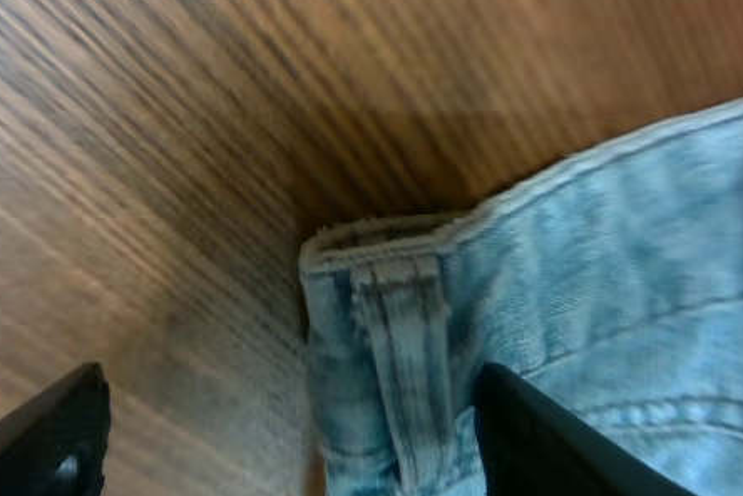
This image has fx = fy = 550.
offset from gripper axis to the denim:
2.6 inches right, then 0.4 inches up
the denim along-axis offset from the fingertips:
0.8 inches
